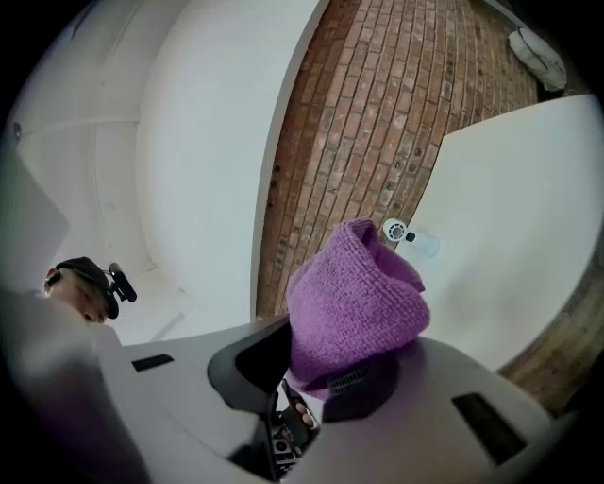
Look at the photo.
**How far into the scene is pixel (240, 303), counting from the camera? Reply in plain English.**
It's about 95.6 cm away.

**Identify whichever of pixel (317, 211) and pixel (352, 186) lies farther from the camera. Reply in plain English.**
Looks like pixel (317, 211).

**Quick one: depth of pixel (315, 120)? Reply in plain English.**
51.2 cm or so.

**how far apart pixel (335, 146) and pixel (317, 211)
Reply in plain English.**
Somewhere around 30.9 cm.

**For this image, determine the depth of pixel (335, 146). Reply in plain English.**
About 53.9 cm from the camera.

